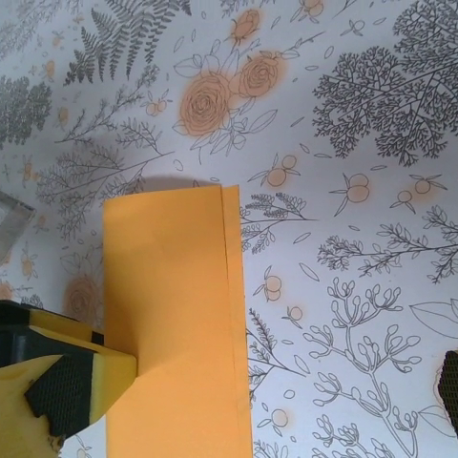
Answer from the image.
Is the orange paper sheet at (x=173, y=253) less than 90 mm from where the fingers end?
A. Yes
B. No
B.

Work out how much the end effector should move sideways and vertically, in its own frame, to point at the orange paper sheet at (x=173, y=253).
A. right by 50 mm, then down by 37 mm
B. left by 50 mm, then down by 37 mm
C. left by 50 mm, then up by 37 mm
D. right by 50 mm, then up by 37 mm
B.

